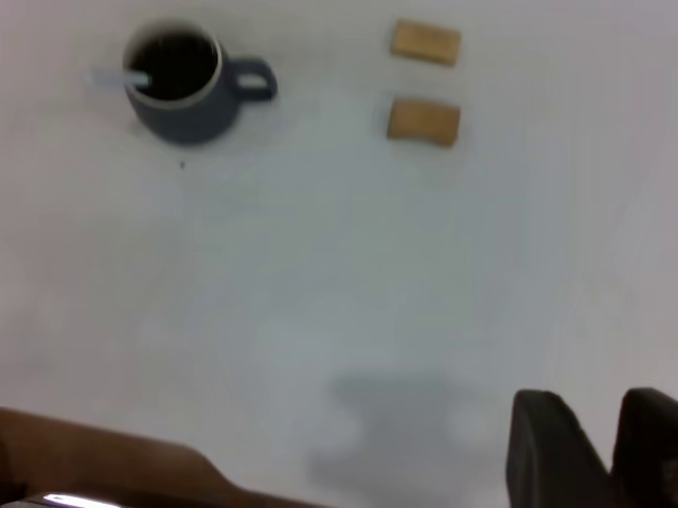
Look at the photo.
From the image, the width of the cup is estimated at 10.5 cm.
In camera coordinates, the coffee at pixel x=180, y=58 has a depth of 55.3 cm.
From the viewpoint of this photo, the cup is 51.2 cm away.
